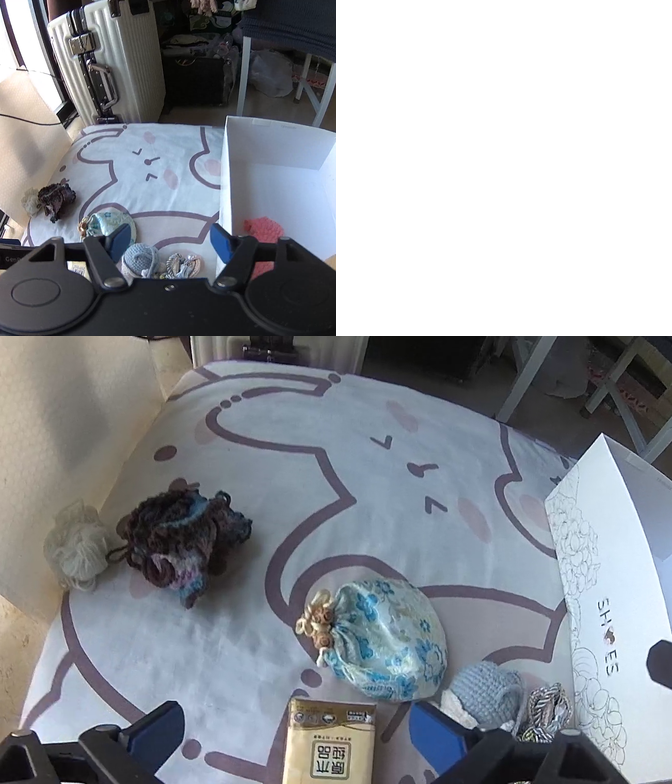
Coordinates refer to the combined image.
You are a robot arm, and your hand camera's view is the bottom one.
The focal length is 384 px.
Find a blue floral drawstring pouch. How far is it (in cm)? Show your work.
Pixel: (383, 640)
Edge pixels: (315, 593), (444, 674)
Apparent size = √((444 - 315)² + (674 - 593)²) = 152 px
Real size ≈ 10.2 cm
Depth = focal length · real size / apparent size = 384 · 10.2 / 152 = 25.8 cm
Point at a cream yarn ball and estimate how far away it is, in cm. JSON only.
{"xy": [75, 547], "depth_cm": 25.8}
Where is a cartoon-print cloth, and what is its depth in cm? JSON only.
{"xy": [246, 488], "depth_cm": 31.8}
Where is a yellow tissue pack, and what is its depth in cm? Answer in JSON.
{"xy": [329, 756], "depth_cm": 21.0}
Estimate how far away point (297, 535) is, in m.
0.299
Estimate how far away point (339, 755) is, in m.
0.210
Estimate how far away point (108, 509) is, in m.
0.303
